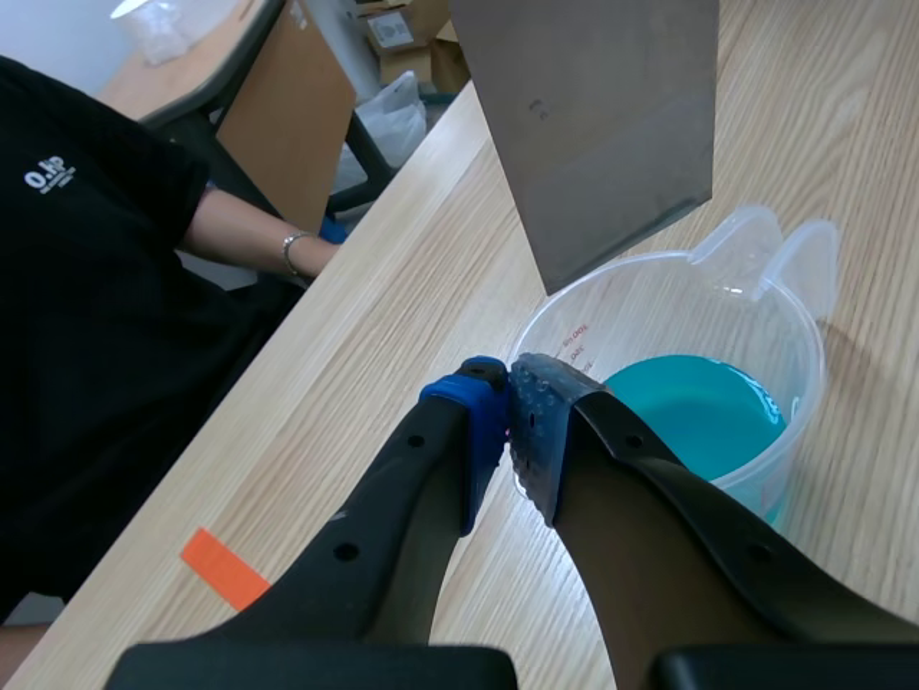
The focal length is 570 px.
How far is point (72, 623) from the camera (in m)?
0.336
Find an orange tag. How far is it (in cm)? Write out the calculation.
Pixel: (218, 567)
Edges: (210, 585), (236, 555)
Apparent size = sqrt((236 - 210)^2 + (585 - 555)^2) = 40 px
Real size ≈ 2.1 cm
Depth = focal length * real size / apparent size = 570 * 2.1 / 40 = 29.9 cm
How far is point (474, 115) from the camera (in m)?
0.483
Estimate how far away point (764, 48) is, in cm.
37.2
